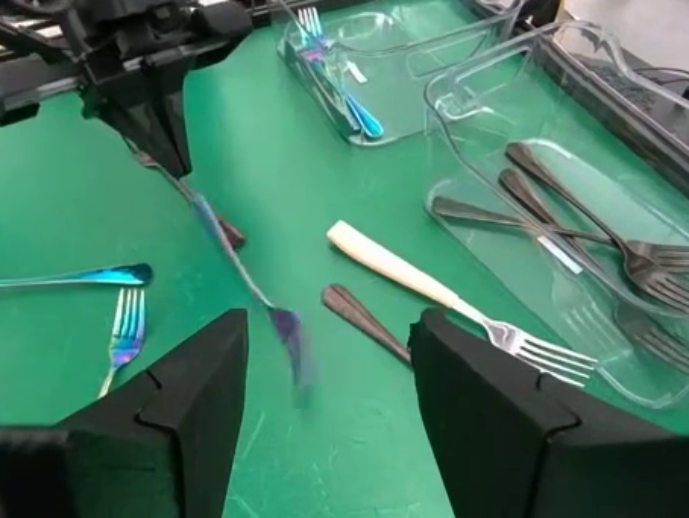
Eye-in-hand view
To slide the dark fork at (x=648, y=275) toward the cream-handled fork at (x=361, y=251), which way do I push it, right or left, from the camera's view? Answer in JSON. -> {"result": "left"}
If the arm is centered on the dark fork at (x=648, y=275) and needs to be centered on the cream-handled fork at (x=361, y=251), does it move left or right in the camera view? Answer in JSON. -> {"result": "left"}
